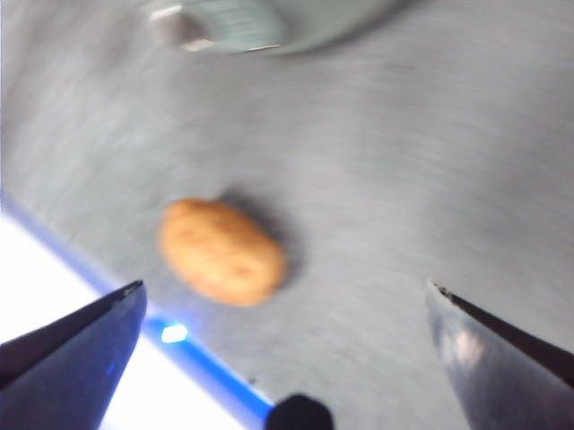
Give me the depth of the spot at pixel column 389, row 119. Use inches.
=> 10.9 in
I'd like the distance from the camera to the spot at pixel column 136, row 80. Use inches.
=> 14.6 in
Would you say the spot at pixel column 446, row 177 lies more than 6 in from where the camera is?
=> yes
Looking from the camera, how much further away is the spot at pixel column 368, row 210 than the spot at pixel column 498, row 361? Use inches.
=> 7.5 in
